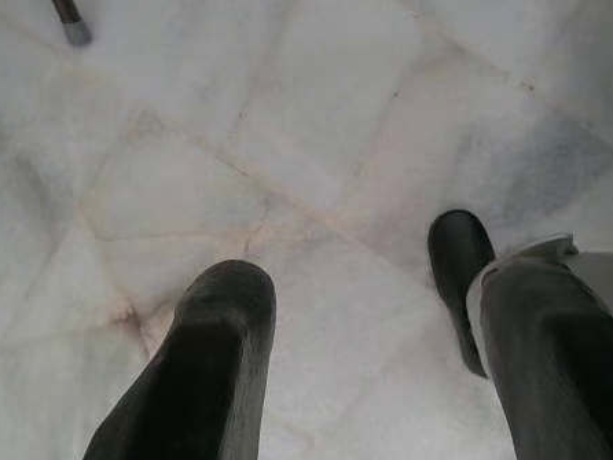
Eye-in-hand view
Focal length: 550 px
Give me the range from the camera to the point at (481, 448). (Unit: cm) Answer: 61.2 cm
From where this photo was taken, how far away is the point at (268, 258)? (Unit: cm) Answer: 63.3 cm
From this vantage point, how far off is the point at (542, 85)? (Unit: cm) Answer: 60.1 cm
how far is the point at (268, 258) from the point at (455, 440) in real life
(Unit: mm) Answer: 301 mm
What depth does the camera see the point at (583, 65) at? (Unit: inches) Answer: 23.5 in
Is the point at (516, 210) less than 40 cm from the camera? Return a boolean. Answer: false
